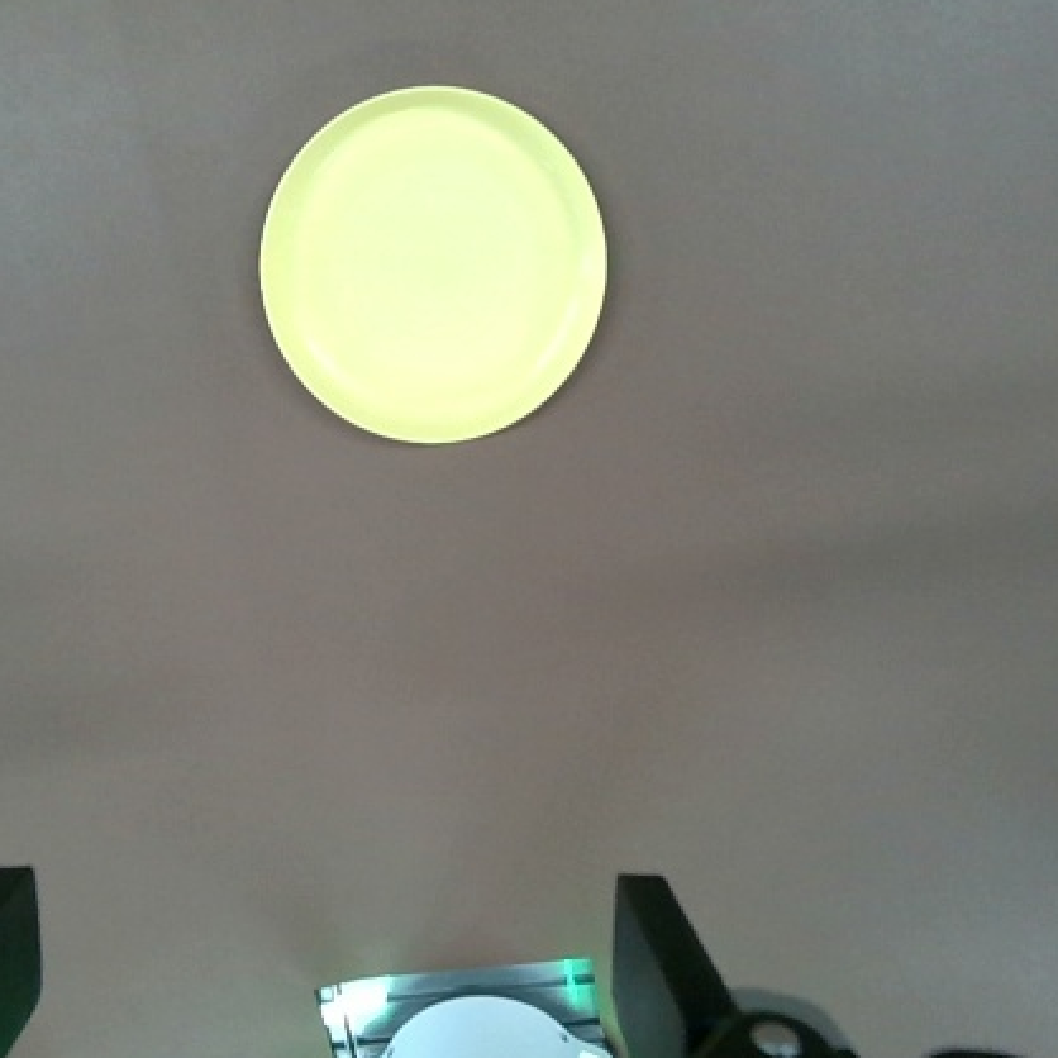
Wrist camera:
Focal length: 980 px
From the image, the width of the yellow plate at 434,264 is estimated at 18.7 cm.
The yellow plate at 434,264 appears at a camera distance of 53.4 cm.
